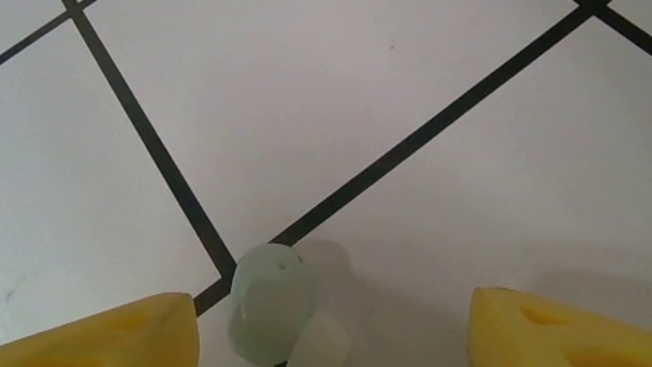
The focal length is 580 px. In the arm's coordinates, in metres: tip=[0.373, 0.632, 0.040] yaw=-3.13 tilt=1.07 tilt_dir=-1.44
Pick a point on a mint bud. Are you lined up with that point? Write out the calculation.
Mint bud: pixel (272, 301)
Where the gripper would land if lowered straight down: (352, 344)
Error right in the picture ~ -0.014 m
Error up in the picture ~ 0.008 m
Picture right, in the arm's axes = (cos(yaw), sin(yaw)) = (cos(-3.13), sin(-3.13)) = (-1.000, -0.012)
Picture up, in the arm's axes = (-sin(yaw), cos(yaw)) = (0.012, -1.000)
Move = error right * picture right + error up * picture up = -0.014 * (-1.000, -0.012) + 0.008 * (0.012, -1.000) = (0.014, -0.008) m
New position = tip + move = (0.373, 0.632) + (0.014, -0.008) = (0.387, 0.624) m
Length of the move = sqrt(0.014**2 + (-0.008)**2) = 0.016 m
Lined up (within 0.02 m)? 0.016 < 0.02, so yes
